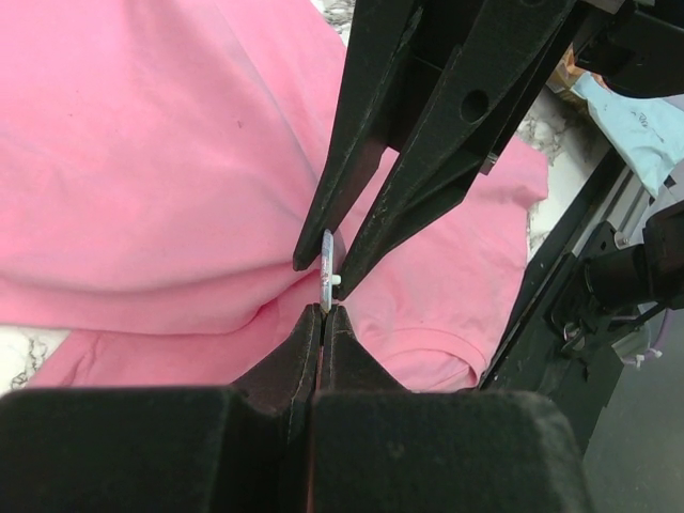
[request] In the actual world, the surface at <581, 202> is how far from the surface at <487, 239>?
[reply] 20.0 cm.
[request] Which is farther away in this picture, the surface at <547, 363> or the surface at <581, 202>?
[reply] The surface at <581, 202>.
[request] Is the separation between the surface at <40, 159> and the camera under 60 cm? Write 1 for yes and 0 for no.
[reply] 1
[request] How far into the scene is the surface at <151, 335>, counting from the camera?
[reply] 26.1 cm.
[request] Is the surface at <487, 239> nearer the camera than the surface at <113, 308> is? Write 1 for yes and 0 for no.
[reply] 0
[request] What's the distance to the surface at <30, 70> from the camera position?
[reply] 27.7 cm.
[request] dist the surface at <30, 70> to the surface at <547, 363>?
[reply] 49.2 cm.
